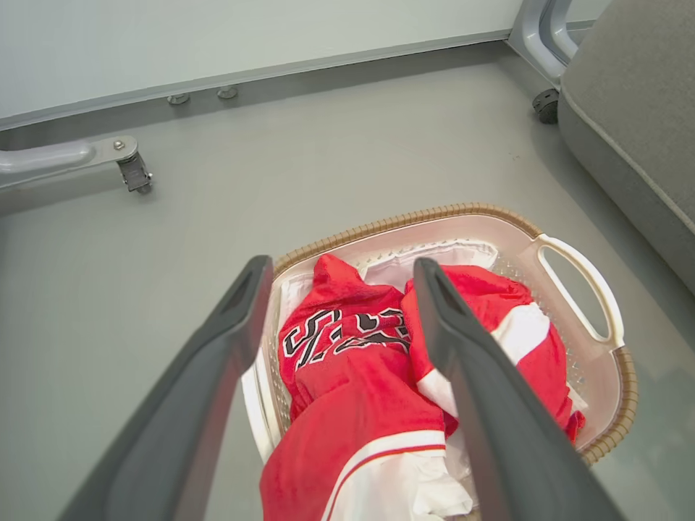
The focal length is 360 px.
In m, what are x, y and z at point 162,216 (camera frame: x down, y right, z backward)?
(-0.065, -0.273, -0.510)

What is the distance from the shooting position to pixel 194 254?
484 mm

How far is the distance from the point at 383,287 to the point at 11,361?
45.7cm

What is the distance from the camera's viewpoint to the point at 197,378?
68 mm

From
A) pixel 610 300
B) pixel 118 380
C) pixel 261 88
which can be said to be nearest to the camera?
pixel 610 300

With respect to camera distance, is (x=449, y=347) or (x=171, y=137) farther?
(x=171, y=137)

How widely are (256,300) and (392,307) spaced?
29.4 centimetres

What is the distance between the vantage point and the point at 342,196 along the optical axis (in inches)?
21.44

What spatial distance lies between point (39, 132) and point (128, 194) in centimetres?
24.0

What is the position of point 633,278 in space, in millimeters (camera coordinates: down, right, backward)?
(26, 403, -504)

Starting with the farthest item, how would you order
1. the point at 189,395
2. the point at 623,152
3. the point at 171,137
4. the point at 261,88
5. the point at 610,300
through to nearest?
the point at 261,88 → the point at 171,137 → the point at 623,152 → the point at 610,300 → the point at 189,395

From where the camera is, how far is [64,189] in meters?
0.522

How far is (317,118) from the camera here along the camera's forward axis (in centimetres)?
62.8

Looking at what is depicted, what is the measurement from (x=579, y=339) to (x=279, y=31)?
568 millimetres

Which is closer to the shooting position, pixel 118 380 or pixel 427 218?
pixel 427 218

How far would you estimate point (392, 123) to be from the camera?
0.631 metres

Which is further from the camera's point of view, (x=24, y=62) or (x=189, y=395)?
(x=24, y=62)

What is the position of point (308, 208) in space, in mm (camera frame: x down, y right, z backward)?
(-79, -58, -530)

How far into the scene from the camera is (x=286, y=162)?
0.573m

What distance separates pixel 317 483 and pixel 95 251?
44.8cm

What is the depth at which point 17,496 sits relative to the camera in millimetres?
340

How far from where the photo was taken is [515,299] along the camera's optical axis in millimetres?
330

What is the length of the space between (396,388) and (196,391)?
22.7cm
